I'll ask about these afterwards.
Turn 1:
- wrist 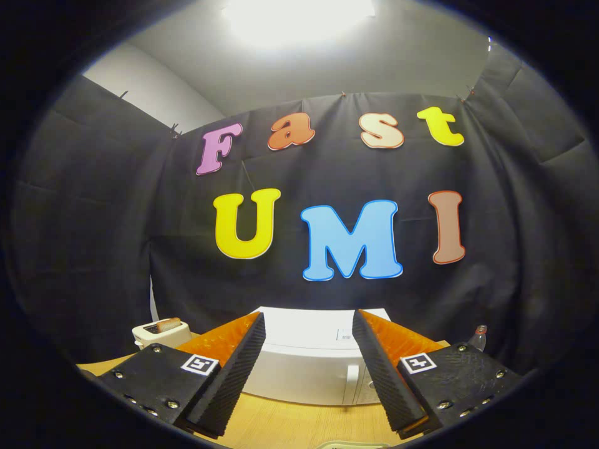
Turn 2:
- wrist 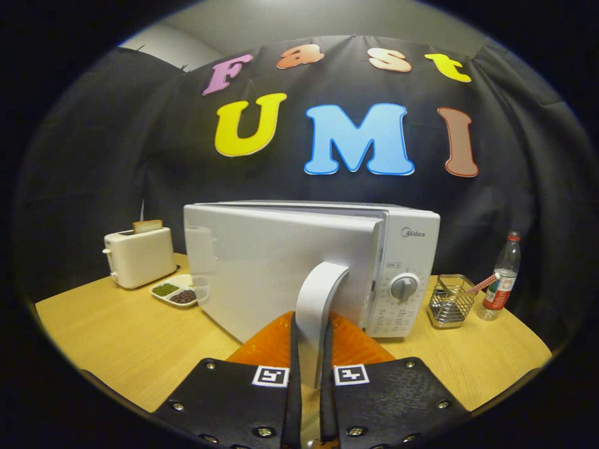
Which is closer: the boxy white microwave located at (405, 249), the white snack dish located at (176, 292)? The boxy white microwave.
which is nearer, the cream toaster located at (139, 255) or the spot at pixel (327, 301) The spot at pixel (327, 301).
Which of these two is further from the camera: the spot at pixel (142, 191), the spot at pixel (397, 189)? The spot at pixel (142, 191).
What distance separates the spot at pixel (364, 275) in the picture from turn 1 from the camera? Approximately 62.1 cm.
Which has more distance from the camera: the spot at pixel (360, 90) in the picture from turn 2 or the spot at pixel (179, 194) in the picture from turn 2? The spot at pixel (179, 194) in the picture from turn 2.
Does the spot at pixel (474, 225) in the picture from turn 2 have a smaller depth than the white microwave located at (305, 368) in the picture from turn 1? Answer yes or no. No.
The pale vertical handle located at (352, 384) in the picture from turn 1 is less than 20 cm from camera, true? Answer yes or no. No.
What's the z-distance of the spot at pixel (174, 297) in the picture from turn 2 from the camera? Approximately 37.8 cm.
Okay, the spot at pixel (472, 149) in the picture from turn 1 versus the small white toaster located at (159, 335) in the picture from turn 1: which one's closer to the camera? The small white toaster located at (159, 335) in the picture from turn 1.
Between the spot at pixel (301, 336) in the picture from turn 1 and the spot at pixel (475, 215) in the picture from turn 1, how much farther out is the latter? Approximately 16.6 cm.
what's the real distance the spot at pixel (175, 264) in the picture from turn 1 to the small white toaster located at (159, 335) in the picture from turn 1 Approximately 46.4 cm.
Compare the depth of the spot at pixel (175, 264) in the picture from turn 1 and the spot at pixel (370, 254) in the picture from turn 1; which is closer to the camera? The spot at pixel (370, 254) in the picture from turn 1.
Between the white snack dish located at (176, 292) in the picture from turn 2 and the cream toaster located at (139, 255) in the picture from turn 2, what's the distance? Approximately 16.1 cm.
